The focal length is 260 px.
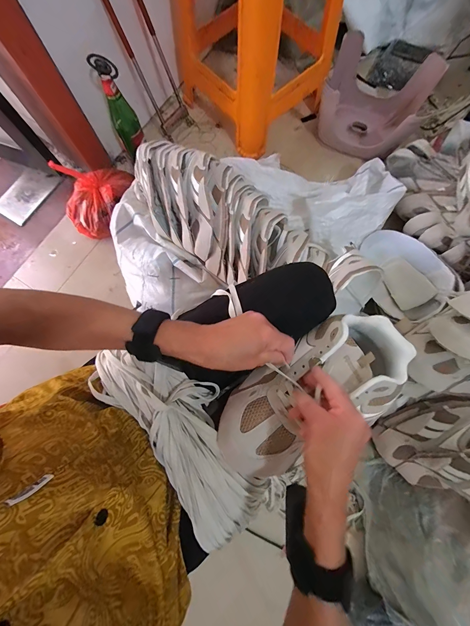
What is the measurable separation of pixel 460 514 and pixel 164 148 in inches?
39.29

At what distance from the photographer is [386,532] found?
1.910ft

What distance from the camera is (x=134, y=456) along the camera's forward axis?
12.68 inches

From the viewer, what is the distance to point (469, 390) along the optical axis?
50.0 cm

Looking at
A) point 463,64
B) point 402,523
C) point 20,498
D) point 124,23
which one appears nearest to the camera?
point 20,498

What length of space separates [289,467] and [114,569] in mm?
203

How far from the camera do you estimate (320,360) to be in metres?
0.31

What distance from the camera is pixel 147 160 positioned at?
2.002ft

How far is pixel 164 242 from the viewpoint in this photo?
645 millimetres

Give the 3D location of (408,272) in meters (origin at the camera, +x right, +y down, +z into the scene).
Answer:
(0.444, -0.103, 0.671)

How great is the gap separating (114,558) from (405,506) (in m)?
0.61

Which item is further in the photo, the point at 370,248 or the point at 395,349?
the point at 370,248

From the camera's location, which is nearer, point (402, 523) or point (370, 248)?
point (402, 523)

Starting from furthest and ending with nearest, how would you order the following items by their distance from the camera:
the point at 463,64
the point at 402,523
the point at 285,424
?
the point at 463,64 → the point at 402,523 → the point at 285,424

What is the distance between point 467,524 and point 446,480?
12.2 centimetres

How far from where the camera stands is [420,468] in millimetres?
538

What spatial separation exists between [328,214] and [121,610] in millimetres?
756

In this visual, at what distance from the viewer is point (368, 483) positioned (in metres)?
0.64

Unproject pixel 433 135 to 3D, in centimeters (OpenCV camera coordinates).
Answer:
(64.9, -58.0, 85.6)

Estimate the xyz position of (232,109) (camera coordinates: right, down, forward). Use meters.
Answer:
(-0.008, -0.584, 0.752)

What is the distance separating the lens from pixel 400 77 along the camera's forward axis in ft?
3.04

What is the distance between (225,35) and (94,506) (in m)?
1.24
